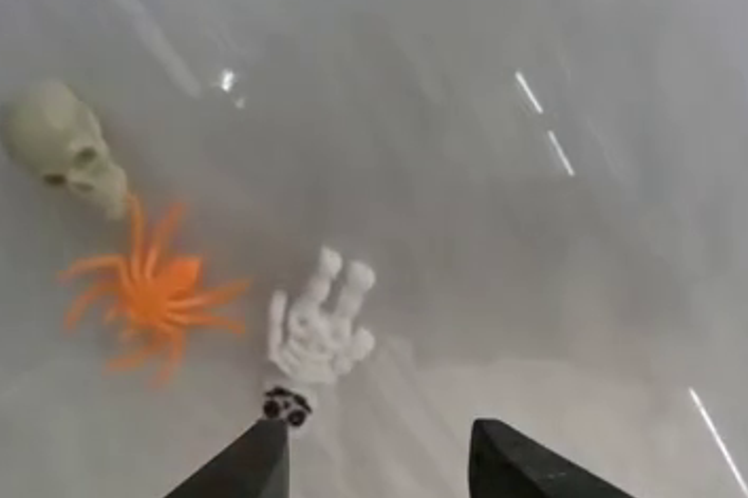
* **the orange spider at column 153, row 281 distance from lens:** 13.3 cm
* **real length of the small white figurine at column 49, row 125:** 2.6 cm
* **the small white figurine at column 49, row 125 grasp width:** 1.5 cm
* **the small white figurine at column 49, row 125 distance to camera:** 12.3 cm
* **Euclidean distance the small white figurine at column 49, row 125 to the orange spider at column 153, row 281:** 3.3 cm
